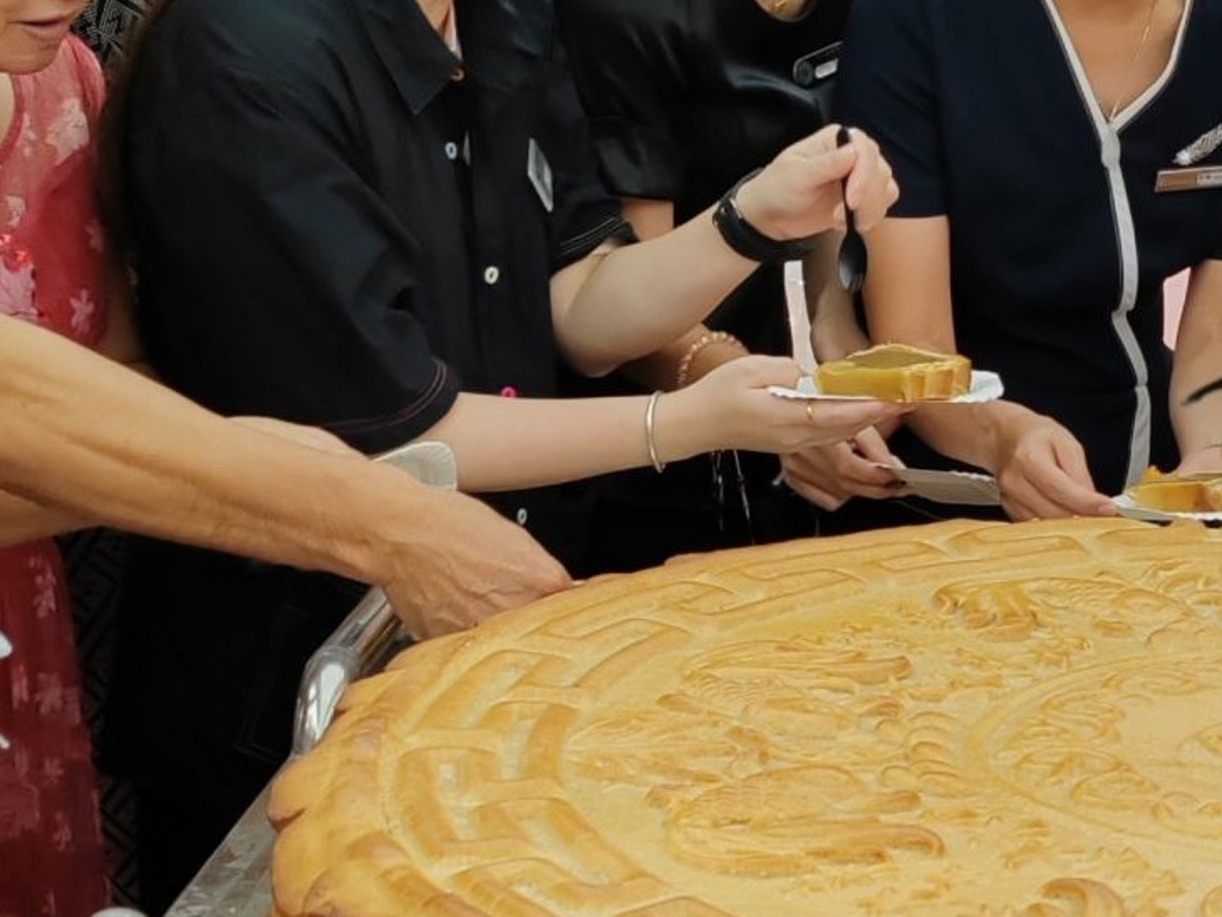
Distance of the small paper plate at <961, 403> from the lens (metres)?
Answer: 2.59 metres from the camera.
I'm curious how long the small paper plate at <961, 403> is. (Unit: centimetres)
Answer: That's around 17 centimetres.
